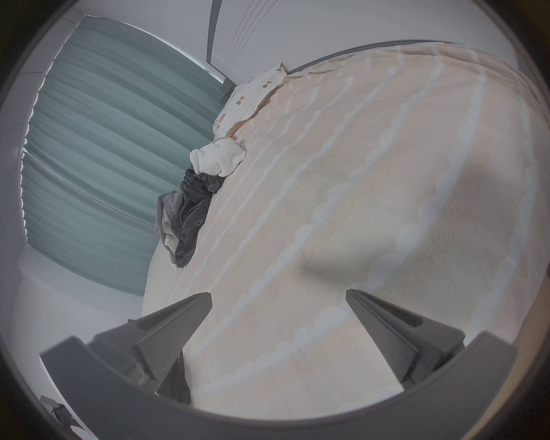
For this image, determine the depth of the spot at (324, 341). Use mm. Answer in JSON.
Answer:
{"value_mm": 97}
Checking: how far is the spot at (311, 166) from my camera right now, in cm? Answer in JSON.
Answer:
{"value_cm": 18.8}
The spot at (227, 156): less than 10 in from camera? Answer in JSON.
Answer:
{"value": false}
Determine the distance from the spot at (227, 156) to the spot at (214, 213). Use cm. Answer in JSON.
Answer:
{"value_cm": 15.7}
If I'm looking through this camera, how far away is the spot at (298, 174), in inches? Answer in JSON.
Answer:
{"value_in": 7.9}
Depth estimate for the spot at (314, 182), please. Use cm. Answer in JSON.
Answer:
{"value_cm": 17.3}
